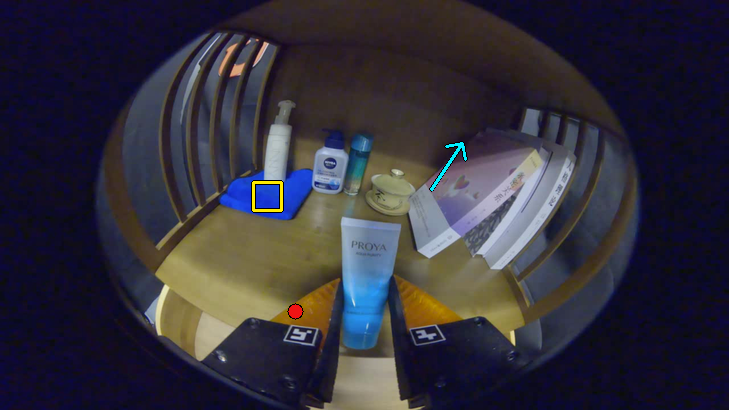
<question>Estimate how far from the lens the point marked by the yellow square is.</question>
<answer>253 mm, roughly.</answer>
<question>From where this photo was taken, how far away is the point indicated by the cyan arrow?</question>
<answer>About 313 mm.</answer>
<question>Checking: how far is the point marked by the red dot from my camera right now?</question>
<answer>Around 83 mm.</answer>
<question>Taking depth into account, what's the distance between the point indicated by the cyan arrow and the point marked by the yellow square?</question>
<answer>Roughly 371 mm in a straight line.</answer>
